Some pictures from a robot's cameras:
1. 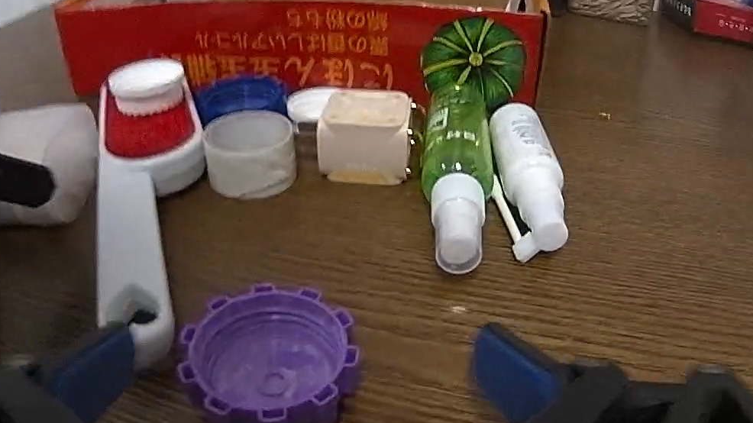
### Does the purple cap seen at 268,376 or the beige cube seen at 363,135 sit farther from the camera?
the beige cube

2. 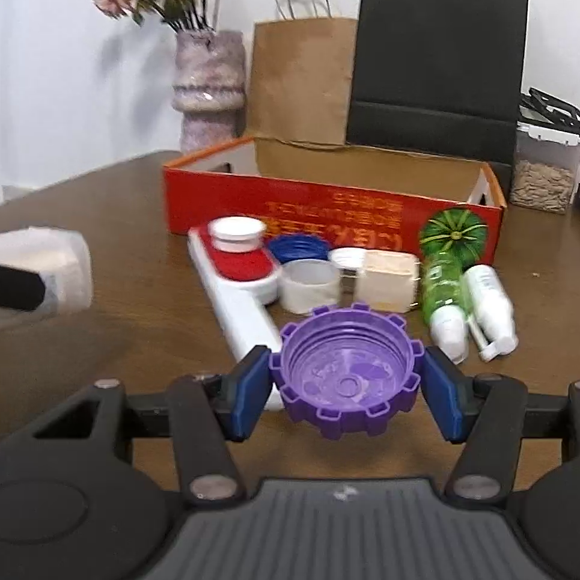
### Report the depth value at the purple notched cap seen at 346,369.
approx. 14.1 centimeters

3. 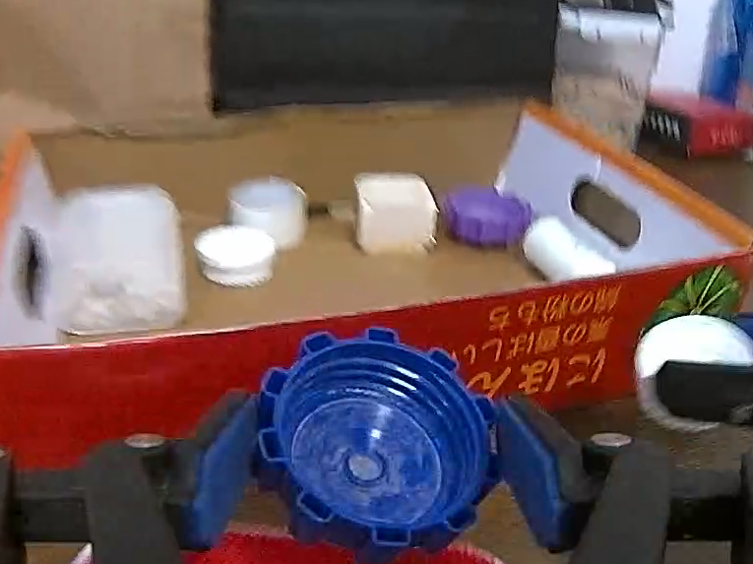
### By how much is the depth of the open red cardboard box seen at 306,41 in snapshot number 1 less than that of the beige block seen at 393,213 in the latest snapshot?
9.6 centimeters

